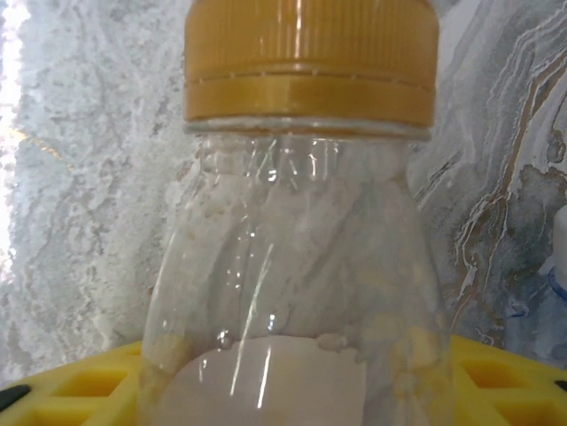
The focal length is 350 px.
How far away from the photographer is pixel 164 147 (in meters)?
0.079

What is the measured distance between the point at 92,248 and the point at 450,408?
8.1cm

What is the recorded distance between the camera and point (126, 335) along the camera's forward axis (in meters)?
0.090

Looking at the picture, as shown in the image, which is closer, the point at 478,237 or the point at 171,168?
the point at 171,168

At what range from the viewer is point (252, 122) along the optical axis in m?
0.066

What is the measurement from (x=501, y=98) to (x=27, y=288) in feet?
0.427

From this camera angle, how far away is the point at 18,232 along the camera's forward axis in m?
0.078

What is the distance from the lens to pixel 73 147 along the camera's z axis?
0.076 m

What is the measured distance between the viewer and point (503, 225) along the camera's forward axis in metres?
0.104

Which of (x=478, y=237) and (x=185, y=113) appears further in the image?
(x=478, y=237)

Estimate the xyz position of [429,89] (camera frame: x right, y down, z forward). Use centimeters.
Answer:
(3.0, -2.6, 7.1)

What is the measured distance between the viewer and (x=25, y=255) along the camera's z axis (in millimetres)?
80

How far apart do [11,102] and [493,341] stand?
0.150 meters

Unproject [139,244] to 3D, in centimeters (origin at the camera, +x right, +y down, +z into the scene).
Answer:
(-3.5, 0.8, 8.4)

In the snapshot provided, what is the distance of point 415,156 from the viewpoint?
0.092 m

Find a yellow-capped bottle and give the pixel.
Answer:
[291,266]

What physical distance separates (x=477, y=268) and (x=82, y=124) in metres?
0.114
